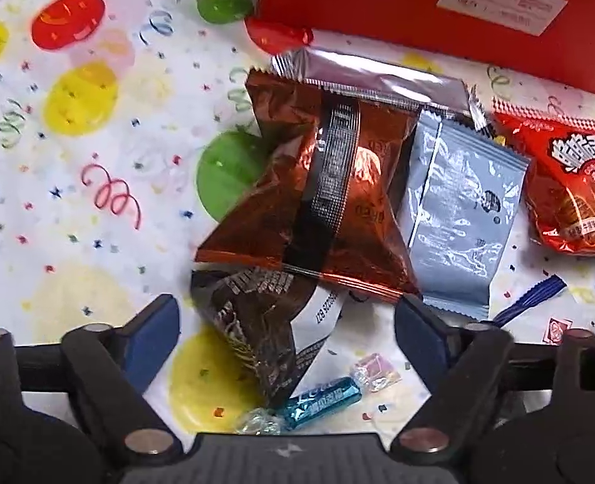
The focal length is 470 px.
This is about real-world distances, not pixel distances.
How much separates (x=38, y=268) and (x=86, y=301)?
0.087 ft

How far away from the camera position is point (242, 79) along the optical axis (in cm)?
23.5

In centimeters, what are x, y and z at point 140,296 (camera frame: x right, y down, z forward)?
(-6.4, 2.3, 18.5)

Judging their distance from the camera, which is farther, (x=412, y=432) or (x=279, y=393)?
(x=279, y=393)

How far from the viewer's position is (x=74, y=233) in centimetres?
18.7

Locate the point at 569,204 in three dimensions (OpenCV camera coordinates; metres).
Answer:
(0.142, -0.016, 0.215)

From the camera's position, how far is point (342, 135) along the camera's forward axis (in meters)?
0.17

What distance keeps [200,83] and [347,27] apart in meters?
0.10

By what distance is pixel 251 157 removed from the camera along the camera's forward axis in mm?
220

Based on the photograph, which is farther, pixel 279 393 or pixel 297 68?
pixel 297 68

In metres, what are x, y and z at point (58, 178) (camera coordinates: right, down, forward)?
(-0.109, -0.027, 0.194)

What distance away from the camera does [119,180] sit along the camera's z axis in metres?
0.20

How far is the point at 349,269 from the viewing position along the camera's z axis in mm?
173

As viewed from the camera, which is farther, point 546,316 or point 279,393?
point 546,316

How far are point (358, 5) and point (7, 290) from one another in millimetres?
233

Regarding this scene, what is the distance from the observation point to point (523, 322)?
0.713ft

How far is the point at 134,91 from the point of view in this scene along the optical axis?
219 millimetres

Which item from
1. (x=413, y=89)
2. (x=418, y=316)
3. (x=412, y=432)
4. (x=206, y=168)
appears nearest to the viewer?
(x=412, y=432)

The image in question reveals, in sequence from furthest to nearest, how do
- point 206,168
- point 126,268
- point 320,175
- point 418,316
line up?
point 206,168
point 126,268
point 320,175
point 418,316

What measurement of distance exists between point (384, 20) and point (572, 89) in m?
0.17

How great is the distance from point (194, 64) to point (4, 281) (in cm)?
14.6

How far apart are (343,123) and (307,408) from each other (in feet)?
0.35

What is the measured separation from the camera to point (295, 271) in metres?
0.17
